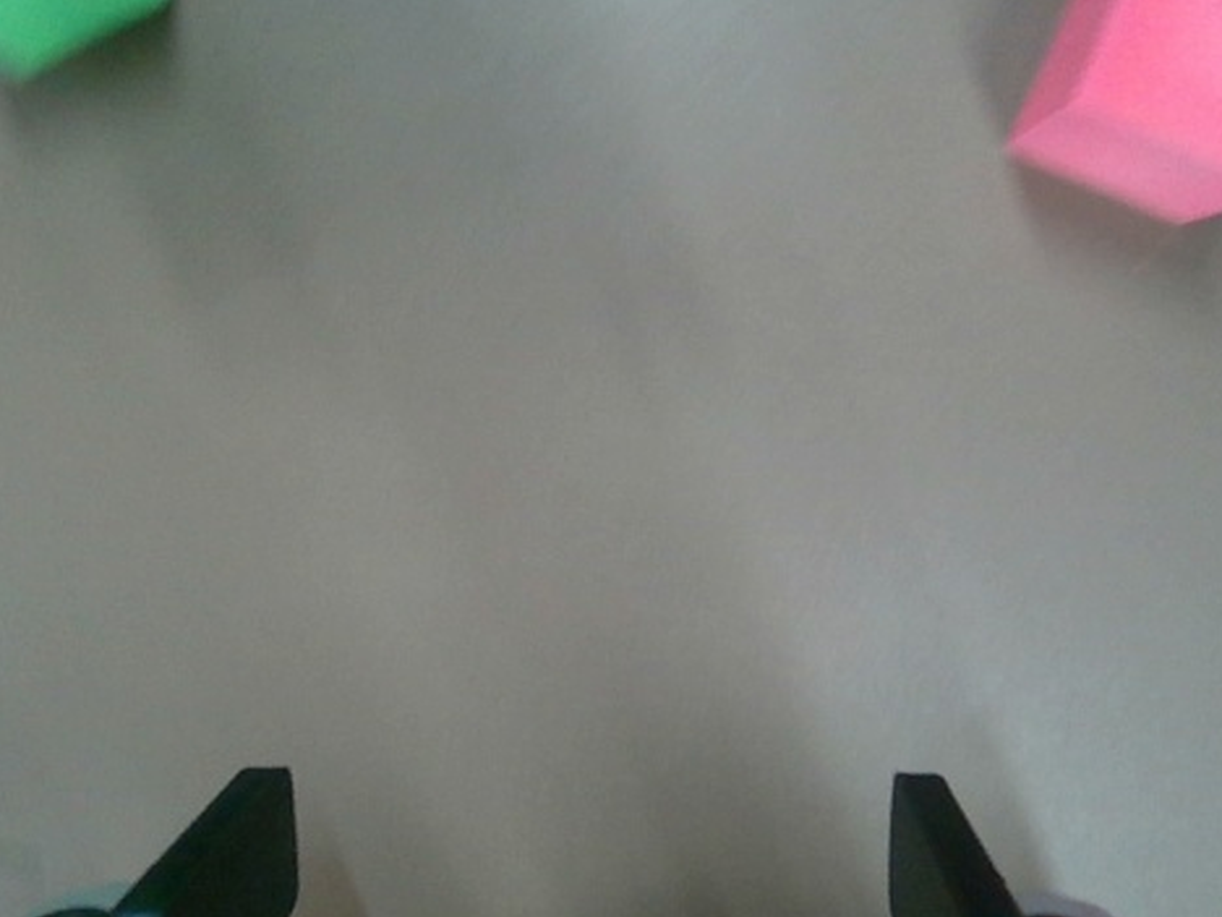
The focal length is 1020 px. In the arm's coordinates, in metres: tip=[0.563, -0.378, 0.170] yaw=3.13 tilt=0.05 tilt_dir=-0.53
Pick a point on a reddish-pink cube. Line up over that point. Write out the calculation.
Reddish-pink cube: pixel (1212, 30)
Going straight down, the gripper lands at: (650, 601)
Error right in the picture ≈ 0.151 m
Error up in the picture ≈ 0.161 m
Picture right, in the arm's axes = (cos(yaw), sin(yaw)) = (cos(3.13), sin(3.13)) = (-1.000, 0.012)
Picture up, in the arm's axes = (-sin(yaw), cos(yaw)) = (-0.012, -1.000)
Move = error right × picture right + error up × picture up = 0.151 × (-1.000, 0.012) + 0.161 × (-0.012, -1.000) = (-0.153, -0.159) m
Target = tip + move = (0.563, -0.378) + (-0.153, -0.159) = (0.410, -0.537) m
Length of the move = √((-0.153)² + (-0.159)²) = 0.221 m
Already lined up (within 0.02 m)? 0.221 ≥ 0.02, so no
